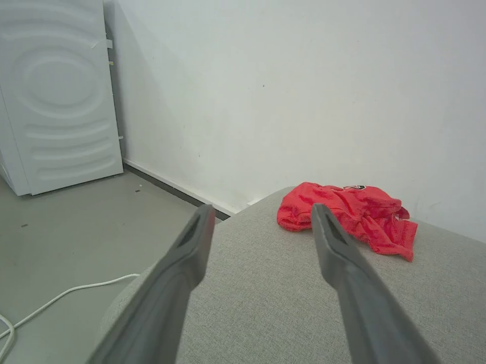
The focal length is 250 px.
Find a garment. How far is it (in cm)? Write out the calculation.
Position in the image: (371, 214)
Edge pixels: (284, 196), (415, 230)
Size in the image = sqrt((415 - 284)**2 + (230 - 196)**2) = 135 px
Real size ~ 21.3 cm
Depth = focal length * real size / size in the image = 250 * 21.3 / 135 = 39.4 cm
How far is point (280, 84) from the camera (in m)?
0.741
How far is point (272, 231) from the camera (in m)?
0.406
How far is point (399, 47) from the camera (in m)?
0.548
